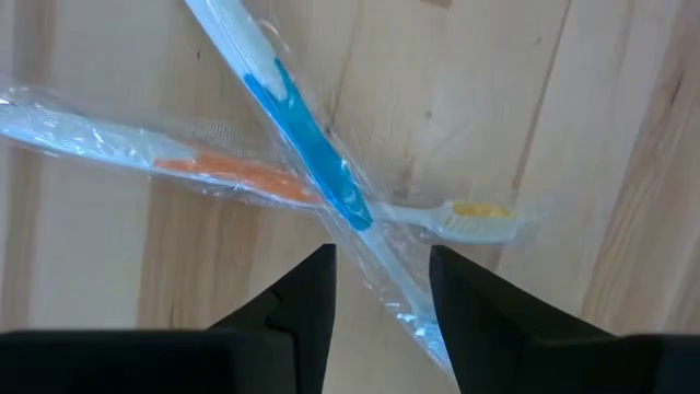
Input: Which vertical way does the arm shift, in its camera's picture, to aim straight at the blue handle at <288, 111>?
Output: Up
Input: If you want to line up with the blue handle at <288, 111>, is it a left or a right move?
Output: Left
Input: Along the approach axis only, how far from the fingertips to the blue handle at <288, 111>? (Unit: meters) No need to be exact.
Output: 0.02 metres
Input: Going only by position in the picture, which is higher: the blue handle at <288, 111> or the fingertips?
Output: The blue handle at <288, 111>
